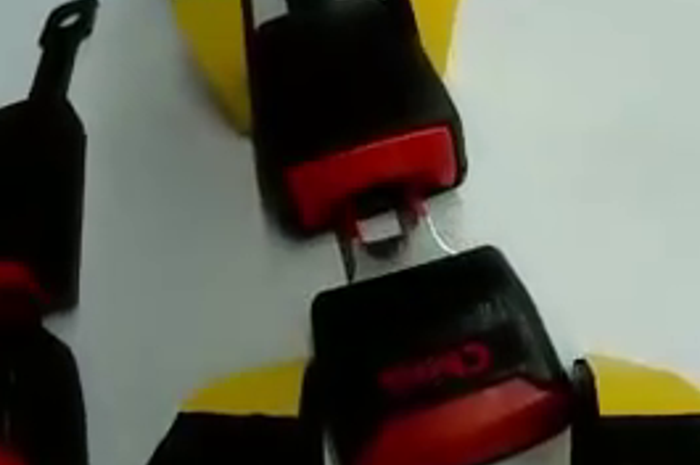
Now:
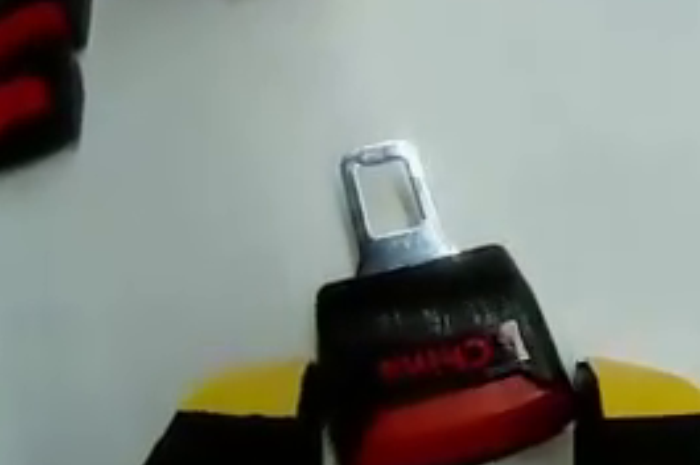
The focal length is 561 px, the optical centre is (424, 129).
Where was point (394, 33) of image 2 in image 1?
hidden
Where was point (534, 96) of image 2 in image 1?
out of view
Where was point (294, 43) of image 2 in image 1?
hidden
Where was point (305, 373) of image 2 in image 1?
on the gripper
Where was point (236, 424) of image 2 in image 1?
on the gripper
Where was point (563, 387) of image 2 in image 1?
on the gripper
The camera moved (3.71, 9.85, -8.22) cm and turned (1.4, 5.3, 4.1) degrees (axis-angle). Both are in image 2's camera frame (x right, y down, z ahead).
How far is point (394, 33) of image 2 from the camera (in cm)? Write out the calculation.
Same point in image 1: hidden, so can't triangulate
Depth by eye: about 20.4 cm
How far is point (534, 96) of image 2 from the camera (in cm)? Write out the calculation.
Same point in image 1: out of view, so can't triangulate
Depth by eye: about 18.2 cm
